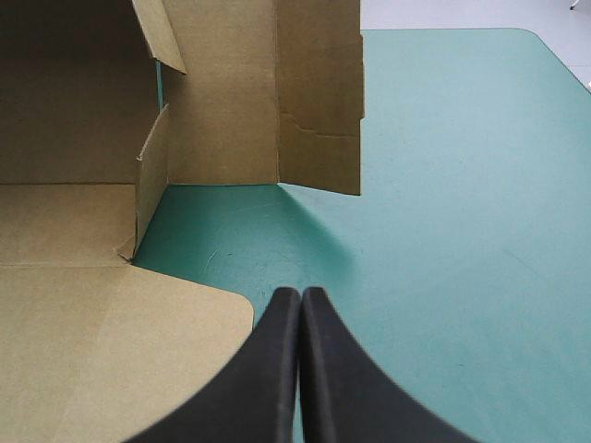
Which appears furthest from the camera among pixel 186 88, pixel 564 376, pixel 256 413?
pixel 186 88

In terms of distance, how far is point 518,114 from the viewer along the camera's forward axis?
453 millimetres

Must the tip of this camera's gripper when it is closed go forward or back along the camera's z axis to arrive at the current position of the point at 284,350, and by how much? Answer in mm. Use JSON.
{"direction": "back", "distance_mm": 35}

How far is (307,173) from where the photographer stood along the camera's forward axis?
356 mm

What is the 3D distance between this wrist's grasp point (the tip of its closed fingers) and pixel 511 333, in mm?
202

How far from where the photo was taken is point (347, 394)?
2.85 inches

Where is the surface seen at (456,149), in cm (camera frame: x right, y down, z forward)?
(14.6, -4.6, 41.3)

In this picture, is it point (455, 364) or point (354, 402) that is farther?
point (455, 364)

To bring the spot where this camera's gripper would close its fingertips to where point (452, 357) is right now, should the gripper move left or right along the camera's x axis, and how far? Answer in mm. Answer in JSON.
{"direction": "right", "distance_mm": 88}

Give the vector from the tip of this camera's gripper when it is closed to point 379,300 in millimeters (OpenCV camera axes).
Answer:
(53, 32, 170)

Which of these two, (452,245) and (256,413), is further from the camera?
(452,245)

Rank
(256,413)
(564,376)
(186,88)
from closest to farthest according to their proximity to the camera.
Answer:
1. (256,413)
2. (564,376)
3. (186,88)

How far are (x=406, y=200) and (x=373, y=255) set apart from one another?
0.07 meters

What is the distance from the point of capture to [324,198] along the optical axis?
364mm

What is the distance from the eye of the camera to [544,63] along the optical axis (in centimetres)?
53.8

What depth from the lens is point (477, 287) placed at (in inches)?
11.71

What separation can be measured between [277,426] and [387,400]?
0.02m

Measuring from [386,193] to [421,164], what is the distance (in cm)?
5.2

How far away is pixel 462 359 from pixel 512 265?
8.6cm

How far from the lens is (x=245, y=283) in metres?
0.30

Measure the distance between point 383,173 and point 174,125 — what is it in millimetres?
176

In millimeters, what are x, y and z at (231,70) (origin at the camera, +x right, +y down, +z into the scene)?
(-47, -97, 342)

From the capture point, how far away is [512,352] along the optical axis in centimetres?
26.3

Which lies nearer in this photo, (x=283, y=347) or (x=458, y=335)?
(x=283, y=347)

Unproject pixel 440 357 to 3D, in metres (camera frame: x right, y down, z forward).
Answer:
(0.083, 0.090, 0.262)

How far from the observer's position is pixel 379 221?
1.132 ft

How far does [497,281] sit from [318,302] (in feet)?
0.76
